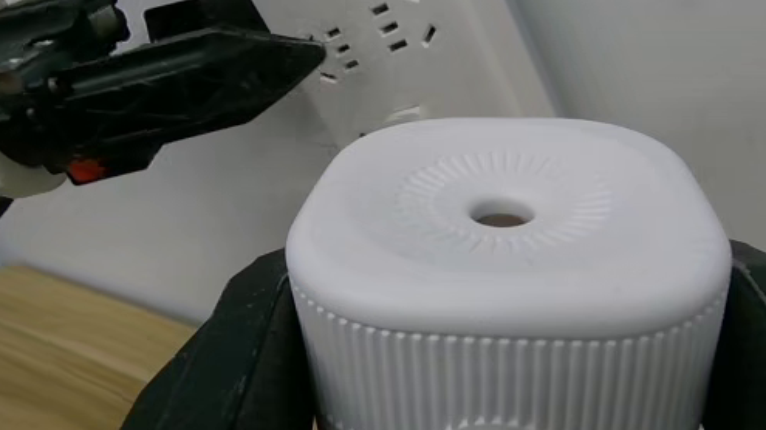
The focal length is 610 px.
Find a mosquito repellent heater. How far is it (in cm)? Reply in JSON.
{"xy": [505, 283], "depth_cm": 6.5}
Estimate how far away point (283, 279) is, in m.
0.080
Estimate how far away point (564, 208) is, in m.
0.084
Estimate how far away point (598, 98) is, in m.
0.235
